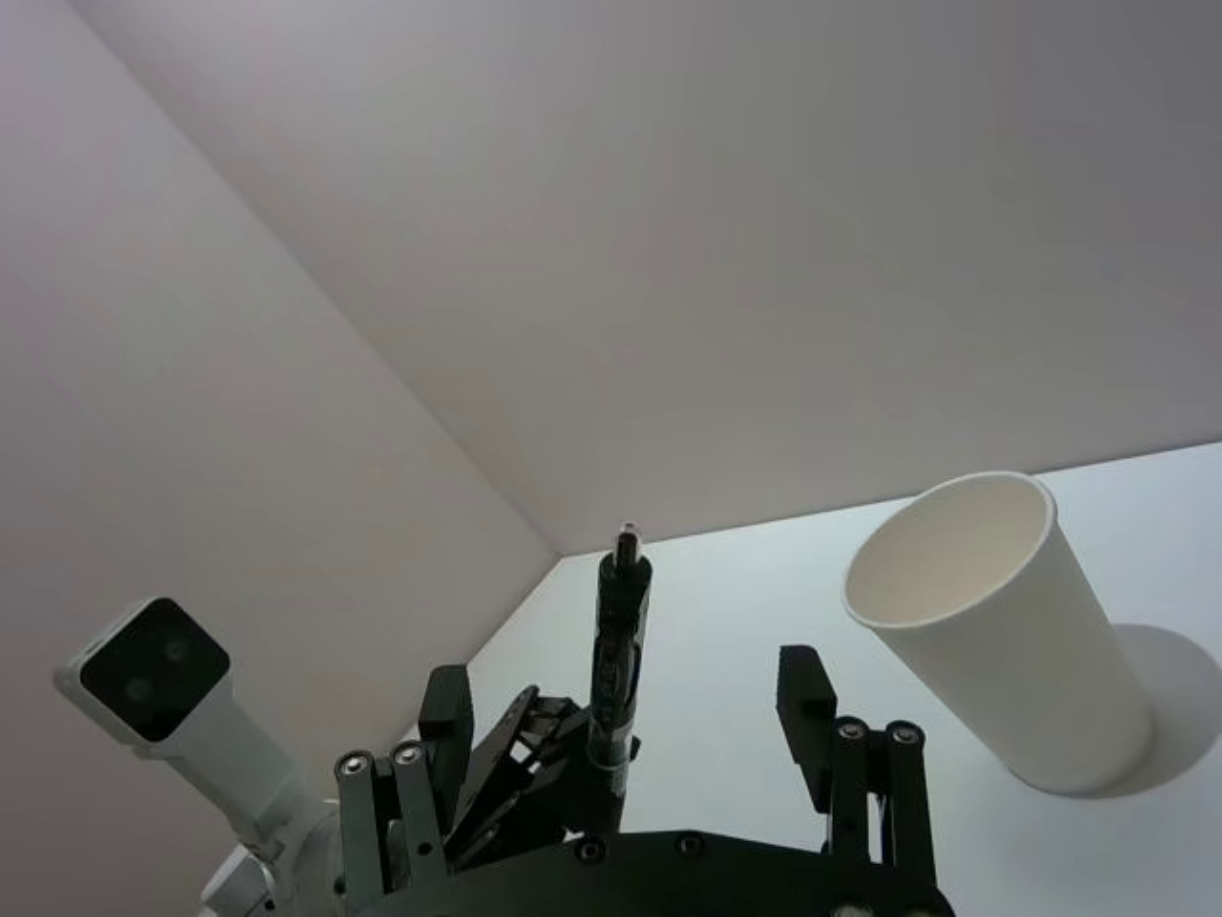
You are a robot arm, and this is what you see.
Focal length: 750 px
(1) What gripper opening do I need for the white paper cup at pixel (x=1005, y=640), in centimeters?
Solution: 7.1 cm
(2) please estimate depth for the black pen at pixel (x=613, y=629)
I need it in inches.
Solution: 6.5 in
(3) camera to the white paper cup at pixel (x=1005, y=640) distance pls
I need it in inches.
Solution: 10.5 in
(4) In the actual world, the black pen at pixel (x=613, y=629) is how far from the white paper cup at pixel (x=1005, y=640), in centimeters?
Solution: 17.5 cm
